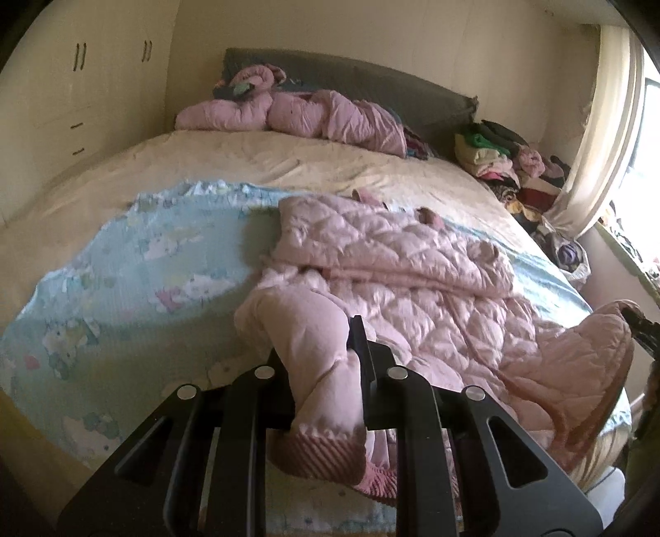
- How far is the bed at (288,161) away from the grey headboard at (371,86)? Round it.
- distance from the bed at (288,161) to the grey headboard at (371,86) is roughly 52 in
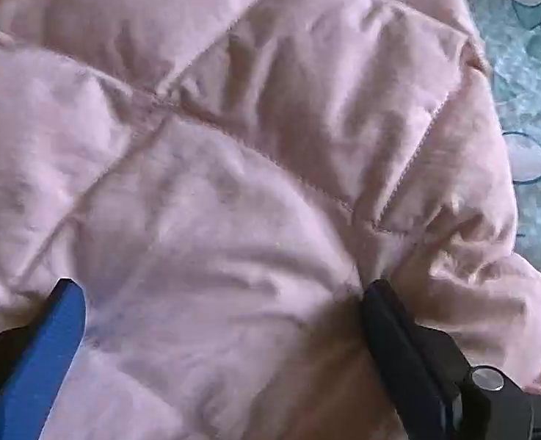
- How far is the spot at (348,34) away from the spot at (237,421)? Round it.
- distance from the spot at (348,34) to the spot at (237,421) is roughly 4 in
